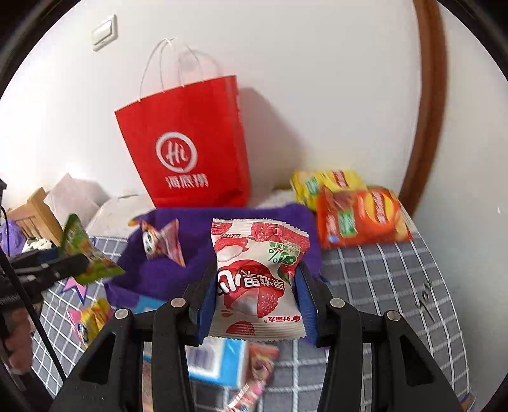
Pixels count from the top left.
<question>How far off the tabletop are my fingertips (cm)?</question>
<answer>15.8</answer>
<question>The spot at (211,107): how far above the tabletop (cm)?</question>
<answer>22.4</answer>
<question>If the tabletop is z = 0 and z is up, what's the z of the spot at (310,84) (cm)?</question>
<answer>24.4</answer>
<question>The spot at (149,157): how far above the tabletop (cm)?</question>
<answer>15.3</answer>
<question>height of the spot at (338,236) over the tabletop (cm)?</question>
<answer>2.9</answer>
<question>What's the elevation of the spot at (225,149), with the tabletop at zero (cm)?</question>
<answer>14.7</answer>
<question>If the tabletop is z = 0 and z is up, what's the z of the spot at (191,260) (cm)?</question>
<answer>0.0</answer>
